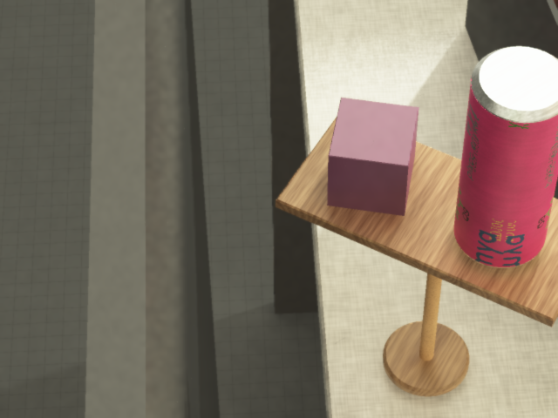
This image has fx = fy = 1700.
[request] What depth would a depth sensor at the camera report for the block near x=371, y=156?
[reply] 964mm
[request] When you look at this picture and think about how far things are from the camera, which would you say is nearer, the surface at x=442, y=348 or the can near x=508, y=158?
[reply] the can near x=508, y=158
[request] What's the z-distance of the surface at x=226, y=409 from the camera?
[reply] 2181mm
